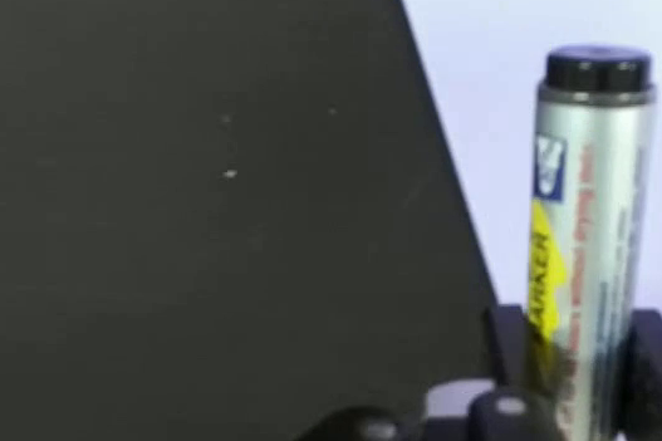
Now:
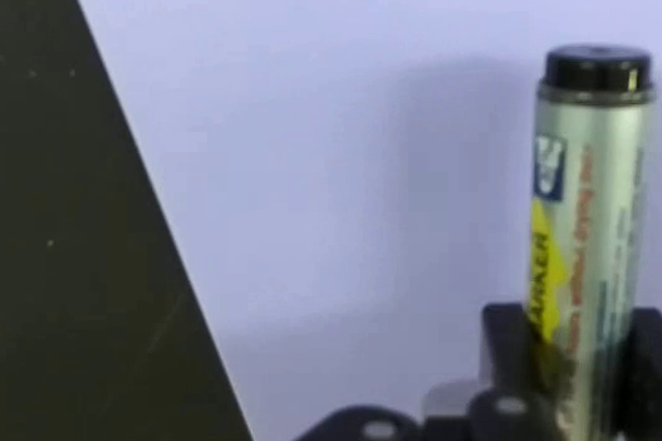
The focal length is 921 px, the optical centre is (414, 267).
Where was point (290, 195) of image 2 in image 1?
[537, 61]
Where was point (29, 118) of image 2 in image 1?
[322, 4]
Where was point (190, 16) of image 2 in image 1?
out of view
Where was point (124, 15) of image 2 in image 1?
out of view
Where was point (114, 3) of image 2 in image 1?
out of view
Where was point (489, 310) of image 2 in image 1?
on the gripper
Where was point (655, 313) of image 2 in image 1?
on the gripper
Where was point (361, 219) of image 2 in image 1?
hidden
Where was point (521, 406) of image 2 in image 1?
on the gripper
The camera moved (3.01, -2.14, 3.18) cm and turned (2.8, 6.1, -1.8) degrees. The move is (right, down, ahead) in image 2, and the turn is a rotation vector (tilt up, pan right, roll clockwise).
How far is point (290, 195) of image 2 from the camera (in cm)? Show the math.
Same point in image 1: (537, 61)
Lens distortion: small
Corrected for the turn = (537, 61) rotated by (-2.8, -6.1, 1.8) degrees = (443, 112)
Shift in x = 443 - 290 = 153 px
Pixels from centre = 443 - 414 = 29 px
Depth = (focal length * move right - pixels from centre * move ahead) / shift = (921 * 3.01 - 29 * 3.18) / 153 = (2772.21 - 92.22) / 153 = 2679.99 / 153 = 17.5 cm
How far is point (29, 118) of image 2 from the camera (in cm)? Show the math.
Same point in image 1: (322, 4)
Lens distortion: small
Corrected for the turn = (322, 4) rotated by (-2.8, -6.1, 1.8) degrees = (231, 44)
Shift in x = 231 - 29 = 202 px
Pixels from centre = 231 - 414 = -183 px
Depth = (focal length * move right - pixels from centre * move ahead) / shift = (921 * 3.01 - (-183) * 3.18) / 202 = (2772.21 - (-581.94)) / 202 = 3354.15 / 202 = 16.6 cm
